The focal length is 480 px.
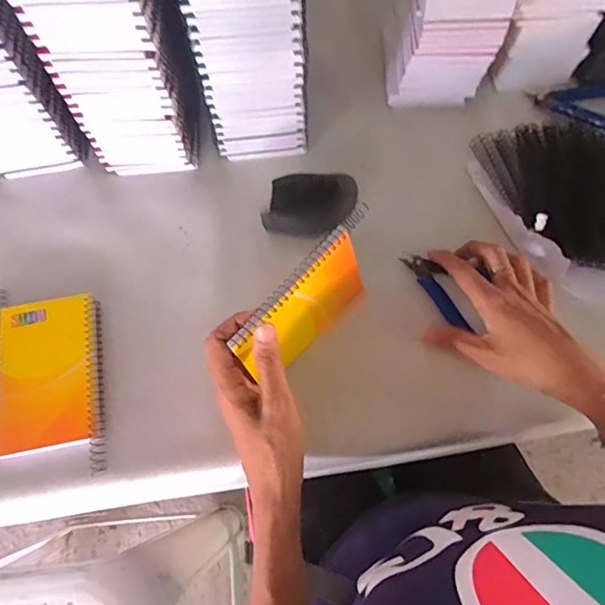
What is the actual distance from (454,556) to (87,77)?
439mm

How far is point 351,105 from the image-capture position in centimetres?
53.6

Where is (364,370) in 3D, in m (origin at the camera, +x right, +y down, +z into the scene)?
(0.055, 0.060, 0.428)

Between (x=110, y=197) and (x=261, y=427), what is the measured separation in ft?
0.986

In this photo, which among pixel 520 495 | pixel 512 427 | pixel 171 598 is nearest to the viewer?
pixel 512 427

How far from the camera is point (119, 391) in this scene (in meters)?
0.413

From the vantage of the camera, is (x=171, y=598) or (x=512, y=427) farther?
(x=171, y=598)

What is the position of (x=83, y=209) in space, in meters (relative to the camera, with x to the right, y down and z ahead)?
(-0.223, -0.094, 0.488)

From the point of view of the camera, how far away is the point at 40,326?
1.395 feet

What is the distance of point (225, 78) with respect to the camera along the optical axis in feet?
1.357

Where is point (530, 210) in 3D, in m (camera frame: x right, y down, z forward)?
(0.222, -0.089, 0.465)

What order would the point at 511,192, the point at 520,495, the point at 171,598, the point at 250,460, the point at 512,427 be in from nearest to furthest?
the point at 250,460
the point at 512,427
the point at 511,192
the point at 520,495
the point at 171,598

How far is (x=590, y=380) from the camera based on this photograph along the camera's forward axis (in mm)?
334

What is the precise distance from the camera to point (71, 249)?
18.46 inches

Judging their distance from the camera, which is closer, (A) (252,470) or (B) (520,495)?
(A) (252,470)

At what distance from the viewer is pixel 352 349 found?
43.1 cm

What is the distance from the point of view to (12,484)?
0.385m

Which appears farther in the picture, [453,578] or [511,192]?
[511,192]

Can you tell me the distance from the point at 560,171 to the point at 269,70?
0.991ft

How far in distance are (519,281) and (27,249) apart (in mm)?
455

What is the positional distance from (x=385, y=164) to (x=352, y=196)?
0.265 feet

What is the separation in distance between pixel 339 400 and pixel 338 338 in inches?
2.18

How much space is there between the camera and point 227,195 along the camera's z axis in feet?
1.592
